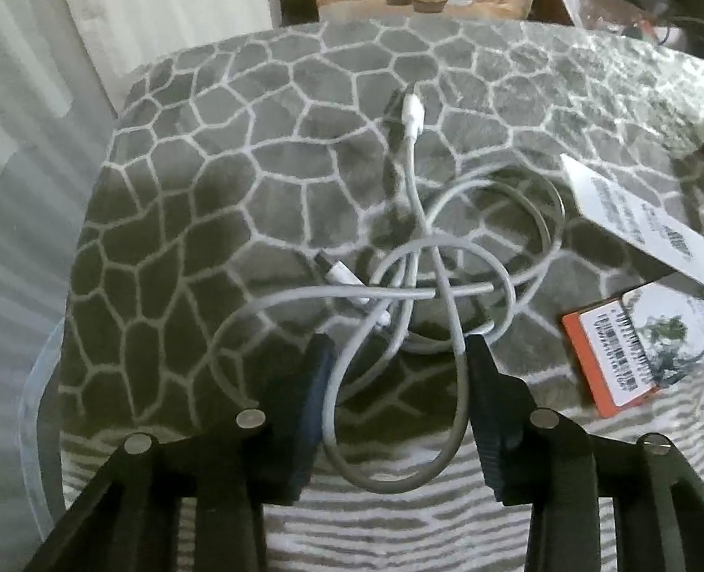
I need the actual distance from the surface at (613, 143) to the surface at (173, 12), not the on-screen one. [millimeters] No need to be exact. 350
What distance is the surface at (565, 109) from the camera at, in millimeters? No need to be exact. 169
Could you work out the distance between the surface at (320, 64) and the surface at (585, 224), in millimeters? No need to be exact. 161
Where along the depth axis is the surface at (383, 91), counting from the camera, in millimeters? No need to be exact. 179
